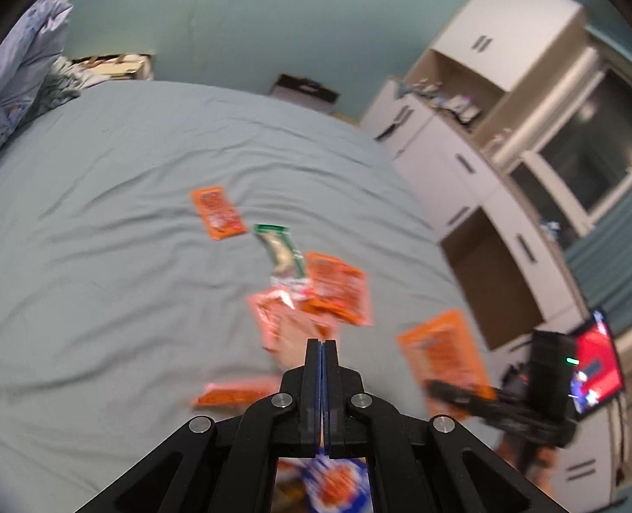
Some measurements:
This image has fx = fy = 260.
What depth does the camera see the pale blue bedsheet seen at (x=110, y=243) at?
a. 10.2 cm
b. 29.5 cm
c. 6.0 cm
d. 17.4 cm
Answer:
b
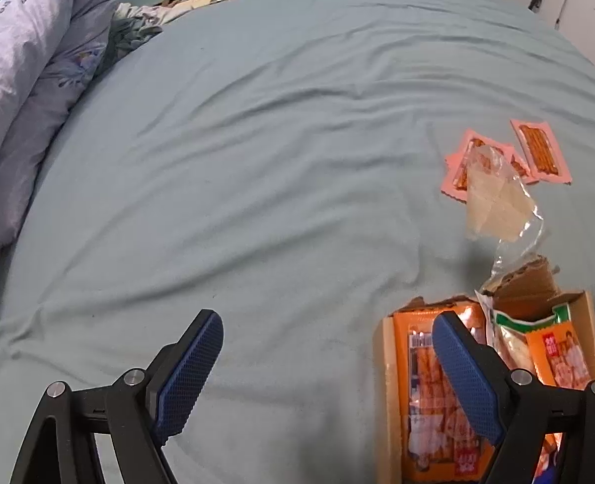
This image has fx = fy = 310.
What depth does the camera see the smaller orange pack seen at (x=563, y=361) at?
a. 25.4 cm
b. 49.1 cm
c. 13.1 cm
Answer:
c
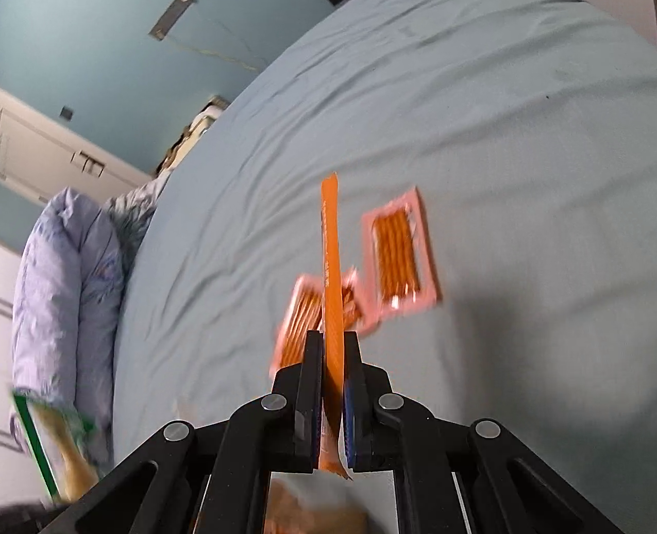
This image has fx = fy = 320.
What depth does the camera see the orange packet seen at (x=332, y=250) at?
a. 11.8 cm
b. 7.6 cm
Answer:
a
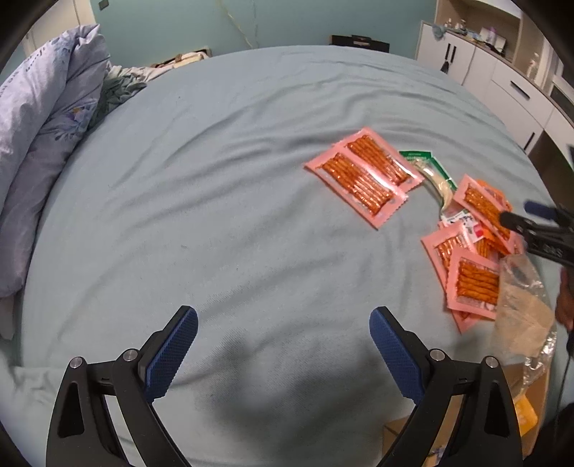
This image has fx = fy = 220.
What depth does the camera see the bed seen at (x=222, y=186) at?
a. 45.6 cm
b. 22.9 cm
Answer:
b
